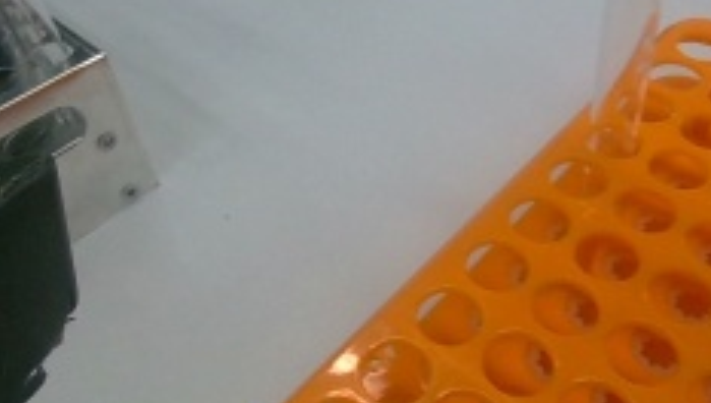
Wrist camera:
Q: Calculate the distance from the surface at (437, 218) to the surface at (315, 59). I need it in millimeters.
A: Roughly 134 mm in a straight line.
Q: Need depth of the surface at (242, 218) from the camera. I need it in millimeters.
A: Its depth is about 288 mm.
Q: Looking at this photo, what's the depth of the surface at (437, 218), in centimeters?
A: It's about 27.5 cm away.
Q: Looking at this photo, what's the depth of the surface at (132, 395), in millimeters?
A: 234 mm, roughly.
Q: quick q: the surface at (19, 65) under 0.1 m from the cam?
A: no
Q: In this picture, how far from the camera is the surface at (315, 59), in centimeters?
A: 36.3 cm, roughly.
